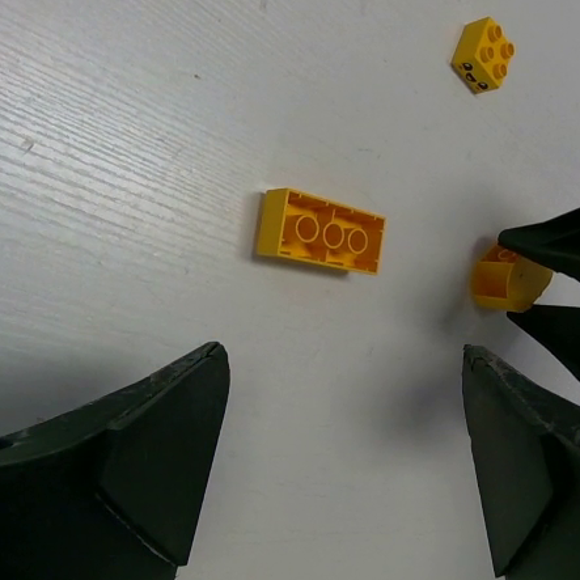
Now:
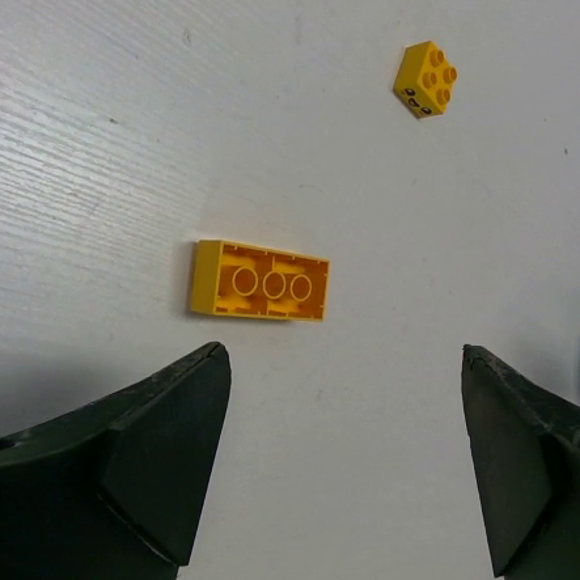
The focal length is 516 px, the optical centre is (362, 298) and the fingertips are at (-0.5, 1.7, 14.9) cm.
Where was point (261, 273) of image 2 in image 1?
[322, 223]
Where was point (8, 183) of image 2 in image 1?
[108, 126]
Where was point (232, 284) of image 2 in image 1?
[295, 231]
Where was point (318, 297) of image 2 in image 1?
[374, 252]
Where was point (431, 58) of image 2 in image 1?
[489, 33]
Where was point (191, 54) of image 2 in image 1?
[266, 20]
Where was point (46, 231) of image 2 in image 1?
[136, 170]
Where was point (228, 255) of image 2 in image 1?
[292, 205]
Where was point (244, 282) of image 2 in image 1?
[306, 229]
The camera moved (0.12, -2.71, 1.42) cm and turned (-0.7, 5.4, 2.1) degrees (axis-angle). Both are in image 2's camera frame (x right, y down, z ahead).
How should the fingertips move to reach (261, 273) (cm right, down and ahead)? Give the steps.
Same point in image 1: (322, 223)
Lens distortion: small
With the camera's turn undone = (322, 223) rotated by (0.7, -5.4, -2.1) degrees = (270, 218)
Parallax in y = 218 − 273 = -55 px
Pixels from centre = 218 − 298 = -80 px
Depth = (focal length × move down − pixels from centre × move ahead) ÷ parallax = (516 × (-2.71) − (-80) × 1.42) ÷ (-55) = (-1398.36 − (-113.6)) ÷ (-55) = -1284.76 ÷ (-55) = 23.4 cm
Right of the camera = (x − centre x) × depth ÷ focal length = (261 − 362) × 23.4 ÷ 516 = -4.6 cm
Down from the camera = (y − centre y) × depth ÷ focal length = (273 − 298) × 23.4 ÷ 516 = -1.1 cm
Offset = (right, down, depth) − fingertips = (-4.6, -1.1, 23.4) − (-0.5, 1.7, 14.9) = (-4.1, -2.8, 8.5) cm
Is that point where the fingertips would close? no
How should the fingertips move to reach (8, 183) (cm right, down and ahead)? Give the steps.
Same point in image 1: (108, 126)
Lens distortion: small
With the camera's turn undone = (108, 126) rotated by (0.7, -5.4, -2.1) degrees = (36, 120)
Parallax in y = 120 − 183 = -63 px
Pixels from centre = 120 − 298 = -178 px
Depth = (focal length × move down − pixels from centre × move ahead) ÷ parallax = (516 × (-2.71) − (-178) × 1.42) ÷ (-63) = (-1398.36 − (-252.76)) ÷ (-63) = -1145.6 ÷ (-63) = 18.2 cm
Right of the camera = (x − centre x) × depth ÷ focal length = (8 − 362) × 18.2 ÷ 516 = -12.5 cm
Down from the camera = (y − centre y) × depth ÷ focal length = (183 − 298) × 18.2 ÷ 516 = -4.1 cm
Offset = (right, down, depth) − fingertips = (-12.5, -4.1, 18.2) − (-0.5, 1.7, 14.9) = (-12.0, -5.8, 3.3) cm
Is that point where the fingertips would close? no
